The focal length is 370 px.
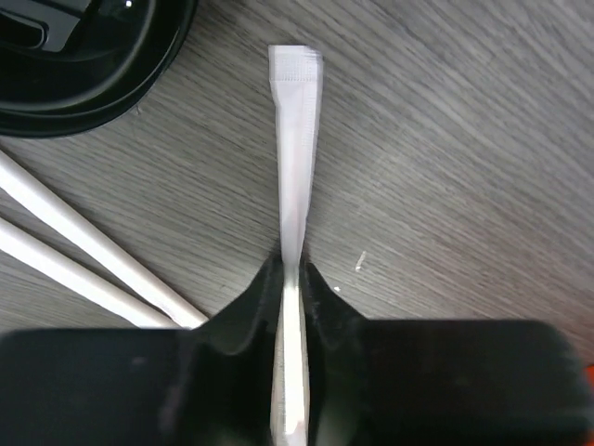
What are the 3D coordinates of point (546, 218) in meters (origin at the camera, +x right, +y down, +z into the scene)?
(0.101, -0.003, 0.146)

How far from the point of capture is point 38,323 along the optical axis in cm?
16.1

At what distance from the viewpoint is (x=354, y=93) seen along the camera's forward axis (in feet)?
0.37

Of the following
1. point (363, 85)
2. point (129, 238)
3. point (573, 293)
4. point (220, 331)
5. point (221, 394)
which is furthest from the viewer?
point (573, 293)

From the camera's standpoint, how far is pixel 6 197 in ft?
0.41

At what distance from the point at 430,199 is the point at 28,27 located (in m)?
0.13

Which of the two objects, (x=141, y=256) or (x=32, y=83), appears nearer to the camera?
(x=32, y=83)

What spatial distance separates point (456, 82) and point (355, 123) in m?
0.03

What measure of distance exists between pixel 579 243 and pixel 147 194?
0.18 metres

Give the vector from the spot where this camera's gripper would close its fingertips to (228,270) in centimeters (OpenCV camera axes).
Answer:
(-2.5, 0.1, 0.1)

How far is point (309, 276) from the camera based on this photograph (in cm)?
12.3

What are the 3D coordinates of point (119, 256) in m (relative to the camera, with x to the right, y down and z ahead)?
(-0.069, 0.012, 0.140)

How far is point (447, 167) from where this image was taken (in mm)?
131

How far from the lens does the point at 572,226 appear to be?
0.15 metres

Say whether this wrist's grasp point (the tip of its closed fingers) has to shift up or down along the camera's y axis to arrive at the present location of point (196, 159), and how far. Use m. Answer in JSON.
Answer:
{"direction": "up", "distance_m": 0.040}

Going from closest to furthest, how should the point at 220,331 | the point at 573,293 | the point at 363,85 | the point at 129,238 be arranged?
the point at 220,331
the point at 363,85
the point at 129,238
the point at 573,293

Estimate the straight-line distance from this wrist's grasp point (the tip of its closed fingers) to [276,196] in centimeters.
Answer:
3.3

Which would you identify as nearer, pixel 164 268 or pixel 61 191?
pixel 61 191

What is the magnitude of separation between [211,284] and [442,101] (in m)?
0.11

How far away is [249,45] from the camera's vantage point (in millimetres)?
104

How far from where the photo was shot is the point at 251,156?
0.12m

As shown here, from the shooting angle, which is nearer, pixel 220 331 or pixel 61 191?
pixel 220 331

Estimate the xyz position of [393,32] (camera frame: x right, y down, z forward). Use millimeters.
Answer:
(28, -56, 105)

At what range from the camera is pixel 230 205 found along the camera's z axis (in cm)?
13.4

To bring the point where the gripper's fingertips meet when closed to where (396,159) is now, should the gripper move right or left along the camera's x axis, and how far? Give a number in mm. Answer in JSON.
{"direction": "right", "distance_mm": 38}

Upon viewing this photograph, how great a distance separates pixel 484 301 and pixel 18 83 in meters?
0.19

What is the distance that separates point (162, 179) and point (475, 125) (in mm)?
108
